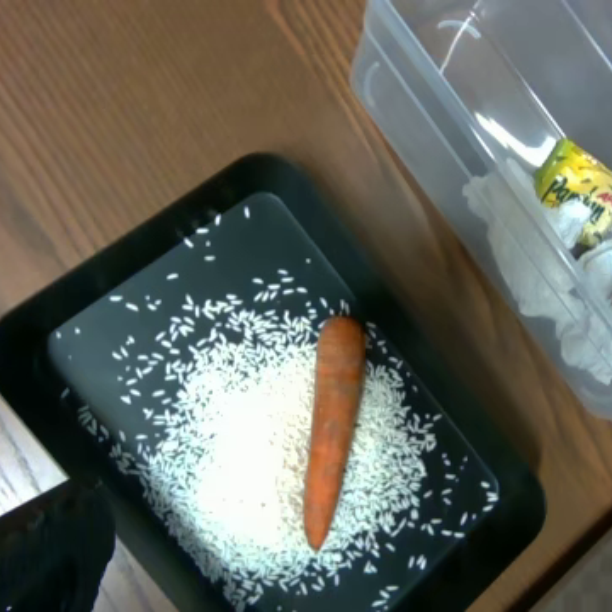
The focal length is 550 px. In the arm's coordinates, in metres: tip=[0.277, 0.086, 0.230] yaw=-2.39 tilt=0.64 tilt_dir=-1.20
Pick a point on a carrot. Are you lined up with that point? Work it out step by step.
Carrot: at (340, 347)
Where the gripper would land if it went straight down: (259, 414)
Error right in the picture ≈ 0.042 m
Error up in the picture ≈ 0.039 m
Picture right, in the arm's axes = (cos(yaw), sin(yaw)) = (cos(-2.39), sin(-2.39)) = (-0.731, -0.683)
Picture up, in the arm's axes = (-sin(yaw), cos(yaw)) = (0.683, -0.731)
Move = error right · picture right + error up · picture up = 0.042 · (-0.731, -0.683) + 0.039 · (0.683, -0.731) = (-0.004, -0.057) m
New position = tip + move = (0.277, 0.086) + (-0.004, -0.057) = (0.273, 0.029) m
Distance to move = √((-0.004)² + (-0.057)²) = 0.057 m
Lined up (within 0.02 m)? 0.057 ≥ 0.02, so no
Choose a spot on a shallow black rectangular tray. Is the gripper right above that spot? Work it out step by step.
Shallow black rectangular tray: at (28, 379)
Where the gripper would land if it went straight down: (259, 414)
Error right in the picture ≈ -0.122 m
Error up in the picture ≈ 0.019 m
Picture right, in the arm's axes = (cos(yaw), sin(yaw)) = (cos(-2.39), sin(-2.39)) = (-0.731, -0.683)
Picture up, in the arm's axes = (-sin(yaw), cos(yaw)) = (0.683, -0.731)
Move = error right · picture right + error up · picture up = -0.122 · (-0.731, -0.683) + 0.019 · (0.683, -0.731) = (0.102, 0.069) m
New position = tip + move = (0.277, 0.086) + (0.102, 0.069) = (0.379, 0.155) m
Distance to move = √(0.102² + 0.069²) = 0.123 m
Lined up (within 0.02 m)? 0.123 ≥ 0.02, so no
